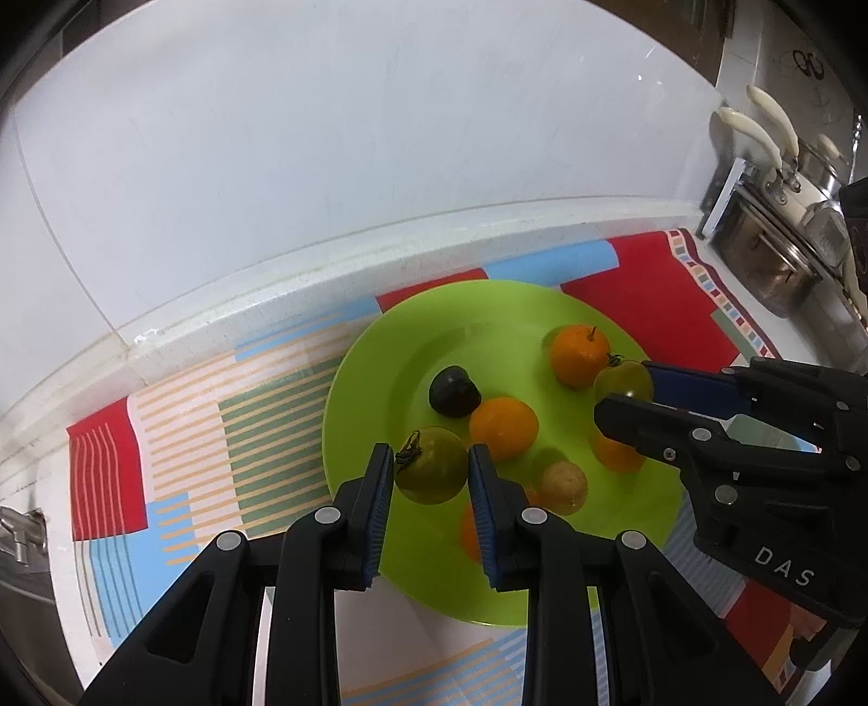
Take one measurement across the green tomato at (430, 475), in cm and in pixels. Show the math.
Actual size ≈ 2.8 cm
Edges: (428, 505), (435, 426)
Size in the image = √((435 − 428)² + (505 − 426)²) = 79 px
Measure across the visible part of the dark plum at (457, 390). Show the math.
Actual size ≈ 2.6 cm
Edges: (431, 408), (472, 381)
Size in the image = √((472 − 431)² + (408 − 381)²) = 49 px
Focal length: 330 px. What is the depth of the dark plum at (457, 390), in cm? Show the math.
Distance from the camera = focal length × actual size ÷ size in the image = 330 × 2.6 ÷ 49 = 17.5 cm
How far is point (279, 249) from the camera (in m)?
0.181
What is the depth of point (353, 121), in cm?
13.8
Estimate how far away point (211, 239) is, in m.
0.151
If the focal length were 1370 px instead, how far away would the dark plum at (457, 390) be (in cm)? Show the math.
Distance from the camera = focal length × actual size ÷ size in the image = 1370 × 2.6 ÷ 49 = 72.7 cm
